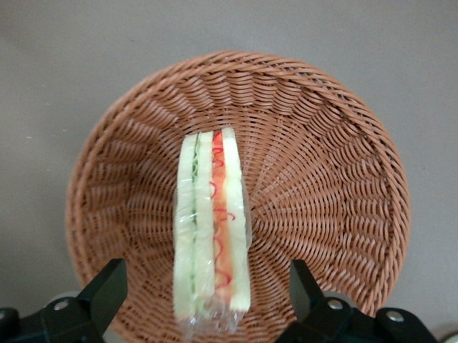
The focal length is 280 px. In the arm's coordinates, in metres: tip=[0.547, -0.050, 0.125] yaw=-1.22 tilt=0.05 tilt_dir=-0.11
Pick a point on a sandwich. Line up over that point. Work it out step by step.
Sandwich: at (211, 229)
Spot straight below the gripper: (210, 259)
Gap right in the picture ≈ 0.000 m
Gap up in the picture ≈ 0.016 m
Picture right, in the arm's axes = (cos(yaw), sin(yaw)) = (cos(-1.22), sin(-1.22)) = (0.344, -0.939)
Picture up, in the arm's axes = (-sin(yaw), cos(yaw)) = (0.939, 0.344)
Move = gap right × picture right + gap up × picture up = 0.000 × (0.344, -0.939) + 0.016 × (0.939, 0.344) = (0.015, 0.006) m
Target = tip + move = (0.547, -0.050) + (0.015, 0.006) = (0.562, -0.044) m
Length of the move = √(0.015² + 0.006²) = 0.016 m
Lined up to begin with (within 0.02 m)? 0.016 < 0.02, so yes
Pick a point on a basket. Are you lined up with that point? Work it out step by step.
Basket: at (322, 207)
Spot straight below the gripper: (210, 259)
Gap right in the picture ≈ 0.106 m
Gap up in the picture ≈ 0.005 m
Picture right, in the arm's axes = (cos(yaw), sin(yaw)) = (cos(-1.22), sin(-1.22)) = (0.344, -0.939)
Picture up, in the arm's axes = (-sin(yaw), cos(yaw)) = (0.939, 0.344)
Move = gap right × picture right + gap up × picture up = 0.106 × (0.344, -0.939) + 0.005 × (0.939, 0.344) = (0.041, -0.098) m
Target = tip + move = (0.547, -0.050) + (0.041, -0.098) = (0.588, -0.148) m
Length of the move = √(0.041² + (-0.098)²) = 0.106 m
Lined up (within 0.02 m)? 0.106 ≥ 0.02, so no
